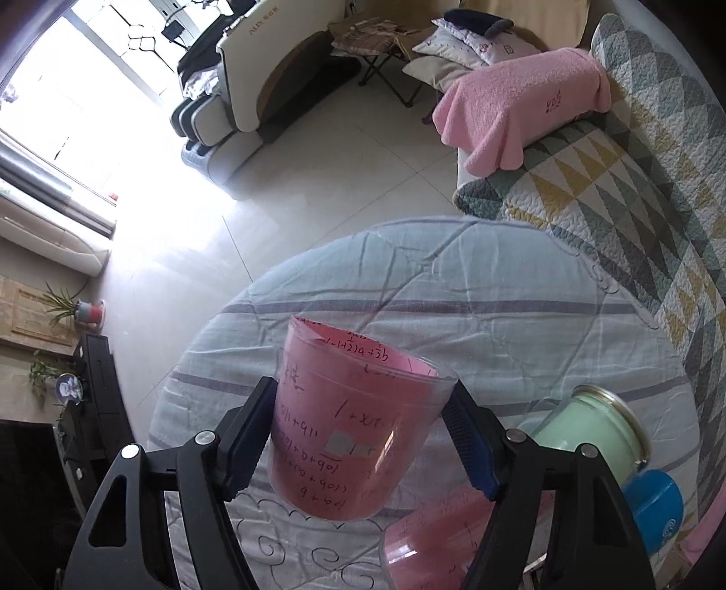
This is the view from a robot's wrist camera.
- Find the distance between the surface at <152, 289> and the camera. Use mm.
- 1235 millimetres
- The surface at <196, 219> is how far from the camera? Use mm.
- 1252 millimetres
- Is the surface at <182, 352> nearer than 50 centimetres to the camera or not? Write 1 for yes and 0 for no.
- 0
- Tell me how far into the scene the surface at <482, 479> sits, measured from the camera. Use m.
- 0.064 metres
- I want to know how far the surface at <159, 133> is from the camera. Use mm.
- 1471 millimetres
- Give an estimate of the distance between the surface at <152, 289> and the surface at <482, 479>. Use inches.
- 65.3 inches
